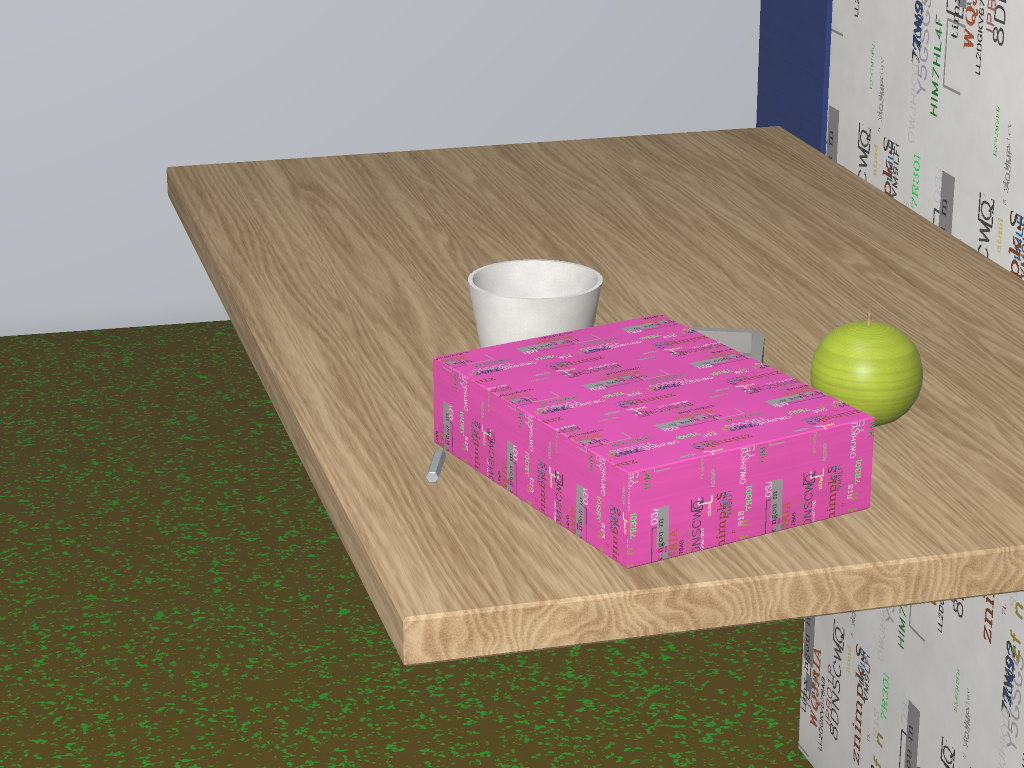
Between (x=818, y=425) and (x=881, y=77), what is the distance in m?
0.910

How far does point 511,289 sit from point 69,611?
4.782ft

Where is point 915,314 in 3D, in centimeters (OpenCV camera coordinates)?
(30.5, -5.3, 178.4)

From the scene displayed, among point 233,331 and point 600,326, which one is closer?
point 600,326

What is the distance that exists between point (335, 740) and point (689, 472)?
136.0cm

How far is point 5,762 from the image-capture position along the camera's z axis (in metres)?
2.584

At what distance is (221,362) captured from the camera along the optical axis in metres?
3.824

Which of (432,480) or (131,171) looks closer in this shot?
(432,480)

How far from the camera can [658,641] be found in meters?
2.864

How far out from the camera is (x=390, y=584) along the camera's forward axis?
132.8 centimetres

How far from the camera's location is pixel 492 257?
6.312ft

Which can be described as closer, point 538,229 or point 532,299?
point 532,299

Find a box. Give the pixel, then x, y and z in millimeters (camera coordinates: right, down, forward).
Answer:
(652, 437), at (82, 31, 1378)

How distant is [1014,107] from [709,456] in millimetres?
746

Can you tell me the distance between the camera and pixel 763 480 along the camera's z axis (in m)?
1.379

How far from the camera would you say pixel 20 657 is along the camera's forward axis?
9.265 feet

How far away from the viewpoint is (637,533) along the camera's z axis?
52.86 inches

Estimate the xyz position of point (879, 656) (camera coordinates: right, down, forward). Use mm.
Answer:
(368, 273, 2365)
